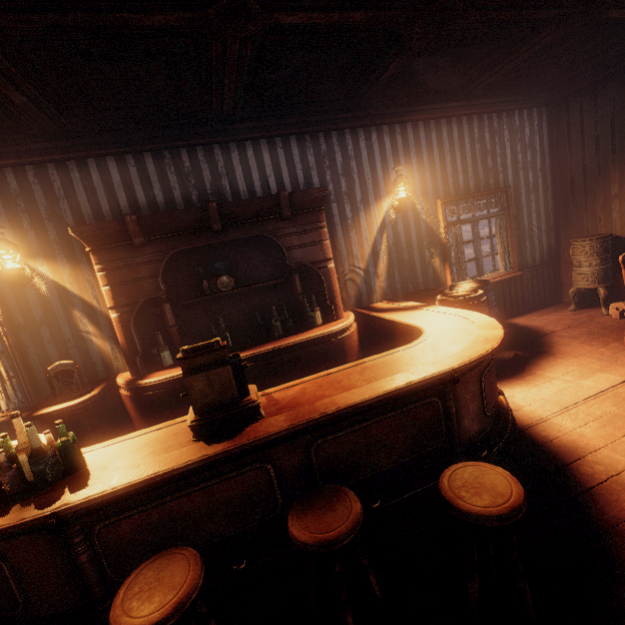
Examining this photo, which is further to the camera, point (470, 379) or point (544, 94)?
point (544, 94)

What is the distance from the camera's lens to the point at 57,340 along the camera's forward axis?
4.18 metres

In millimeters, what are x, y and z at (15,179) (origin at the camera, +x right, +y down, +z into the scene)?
(-3560, -1591, 3863)

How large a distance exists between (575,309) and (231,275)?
240 inches

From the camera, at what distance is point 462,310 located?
12.6 ft

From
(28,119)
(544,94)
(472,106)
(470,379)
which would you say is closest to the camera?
(470,379)

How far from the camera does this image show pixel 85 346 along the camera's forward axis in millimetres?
4279

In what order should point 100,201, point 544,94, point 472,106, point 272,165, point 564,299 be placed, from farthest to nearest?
1. point 564,299
2. point 544,94
3. point 472,106
4. point 272,165
5. point 100,201

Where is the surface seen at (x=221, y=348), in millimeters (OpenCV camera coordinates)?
(-625, 246, 2218)

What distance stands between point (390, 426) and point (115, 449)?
1990mm

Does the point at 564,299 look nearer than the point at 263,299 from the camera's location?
No

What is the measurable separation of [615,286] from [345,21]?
6.17 metres

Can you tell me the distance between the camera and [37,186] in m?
3.93

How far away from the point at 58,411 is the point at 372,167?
533 centimetres

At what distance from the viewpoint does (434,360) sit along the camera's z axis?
104 inches

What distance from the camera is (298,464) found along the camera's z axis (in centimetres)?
224

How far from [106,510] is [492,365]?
10.1 feet

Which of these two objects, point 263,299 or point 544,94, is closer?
point 263,299

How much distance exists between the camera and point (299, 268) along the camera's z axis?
493cm

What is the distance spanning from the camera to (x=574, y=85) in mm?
5443

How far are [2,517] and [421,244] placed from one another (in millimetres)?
5700

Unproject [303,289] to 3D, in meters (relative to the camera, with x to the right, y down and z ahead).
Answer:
(-0.13, -0.35, 4.98)

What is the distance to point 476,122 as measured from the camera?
5.58 meters
